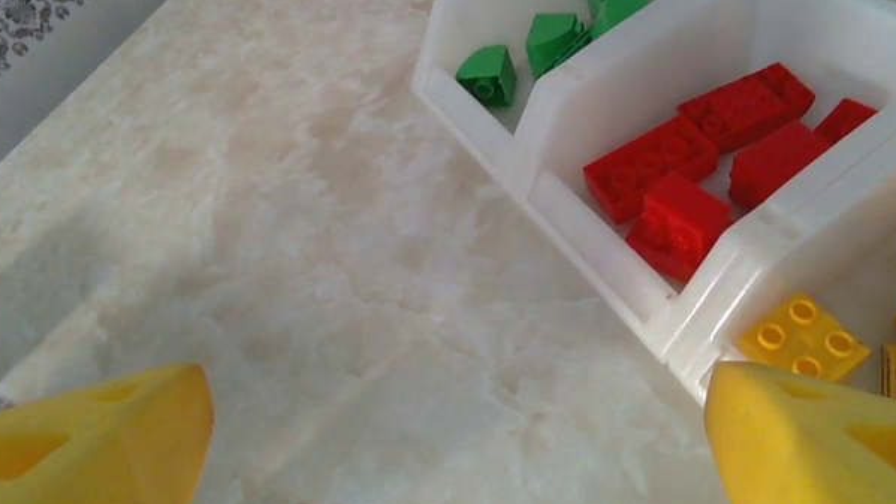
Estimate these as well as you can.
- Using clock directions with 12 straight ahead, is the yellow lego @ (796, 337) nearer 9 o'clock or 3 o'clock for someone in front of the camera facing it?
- 9 o'clock
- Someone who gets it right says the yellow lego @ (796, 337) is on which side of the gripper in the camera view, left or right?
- right
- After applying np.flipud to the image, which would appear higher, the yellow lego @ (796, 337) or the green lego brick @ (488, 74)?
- the yellow lego
